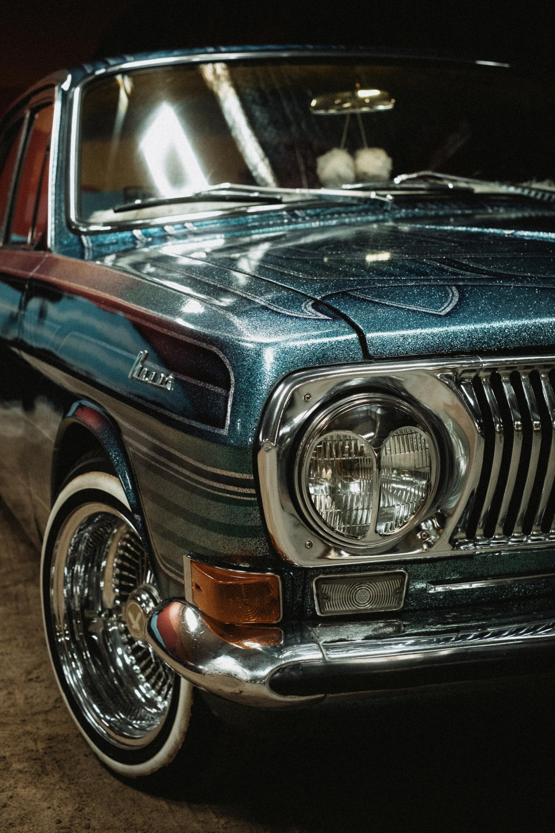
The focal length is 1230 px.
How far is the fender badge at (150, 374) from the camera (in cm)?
170.0
